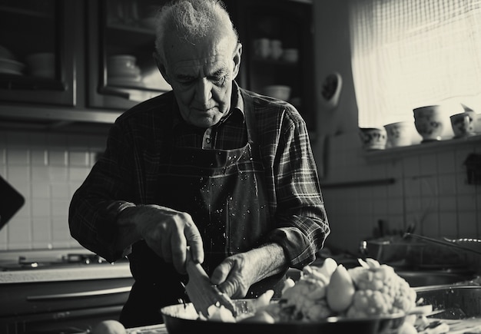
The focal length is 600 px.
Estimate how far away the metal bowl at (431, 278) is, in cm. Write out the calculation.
Endpoints: (400, 276), (476, 276)
Real size ≈ 27.4 cm
Apparent size = 476 − 400 = 76 px
Depth = focal length × real size / apparent size = 600 × 27.4 / 76 = 216.3 cm
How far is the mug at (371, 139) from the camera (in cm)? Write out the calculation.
Endpoints: (359, 137), (387, 137)
Real size ≈ 12.1 cm
Apparent size = 387 − 359 = 28 px
Depth = focal length × real size / apparent size = 600 × 12.1 / 28 = 259.3 cm
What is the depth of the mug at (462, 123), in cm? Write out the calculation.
Endpoints: (462, 112), (462, 137)
Real size ≈ 9.6 cm
Apparent size = 137 − 112 = 25 px
Depth = focal length × real size / apparent size = 600 × 9.6 / 25 = 230.4 cm
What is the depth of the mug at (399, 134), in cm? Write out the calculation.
Endpoints: (386, 134), (412, 134)
Real size ≈ 10.9 cm
Apparent size = 412 − 386 = 26 px
Depth = focal length × real size / apparent size = 600 × 10.9 / 26 = 251.5 cm
